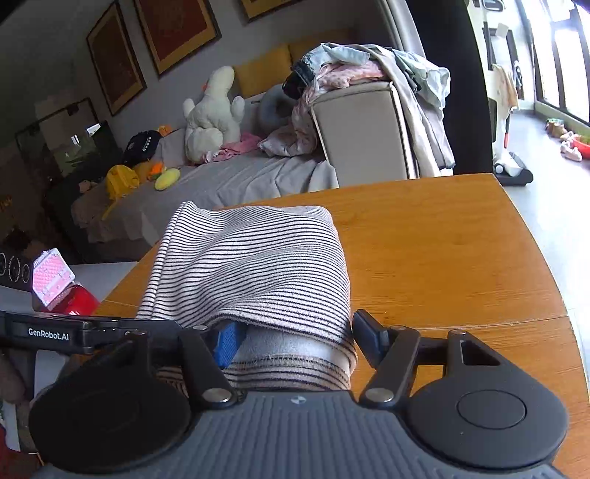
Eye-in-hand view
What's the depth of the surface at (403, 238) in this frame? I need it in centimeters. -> 27.7cm.
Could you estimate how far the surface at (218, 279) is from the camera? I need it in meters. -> 0.174m.
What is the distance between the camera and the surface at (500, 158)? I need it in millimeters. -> 1213mm.
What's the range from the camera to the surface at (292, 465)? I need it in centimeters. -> 3.7cm.
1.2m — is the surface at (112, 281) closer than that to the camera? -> Yes.
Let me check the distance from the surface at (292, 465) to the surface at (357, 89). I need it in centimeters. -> 79.8cm.
